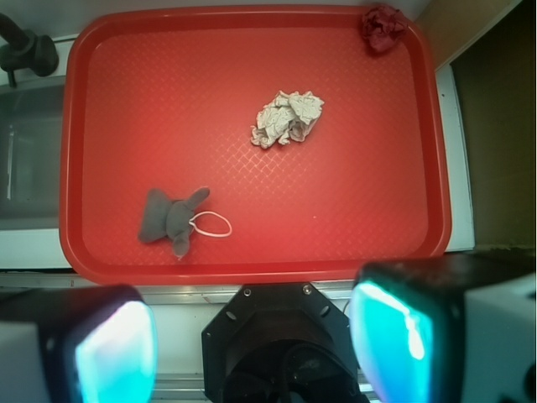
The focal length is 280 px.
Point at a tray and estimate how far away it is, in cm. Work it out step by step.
Pixel: (152, 101)
Opposite edges: (61, 149), (442, 141)
Apparent span = sqrt((442 - 61)^2 + (149 - 141)^2) = 381 px
Actual span ≈ 41.2 cm
Depth = focal length * actual span / apparent span = 280 * 41.2 / 381 = 30.3 cm
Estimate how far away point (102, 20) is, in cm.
29.5
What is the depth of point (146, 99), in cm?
30.4
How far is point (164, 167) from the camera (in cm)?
29.8
